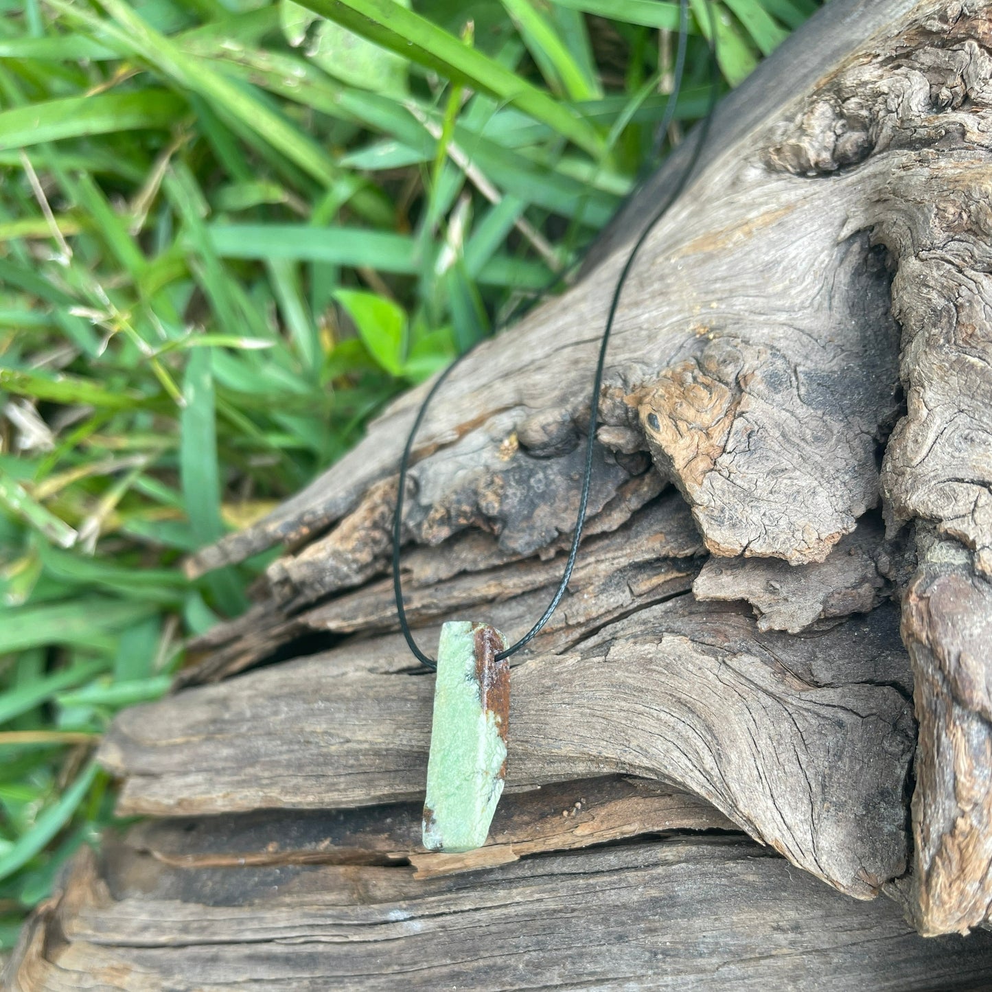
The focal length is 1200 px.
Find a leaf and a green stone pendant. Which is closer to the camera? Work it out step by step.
Leaf: pixel (353, 251), depth ~ 28.3 cm
Green stone pendant: pixel (467, 737), depth ~ 20.2 cm
Depths: 20.2 < 28.3
Closer to the camera: green stone pendant
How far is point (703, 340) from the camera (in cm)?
21.1
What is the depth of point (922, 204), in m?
0.195
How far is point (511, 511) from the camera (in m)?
0.215
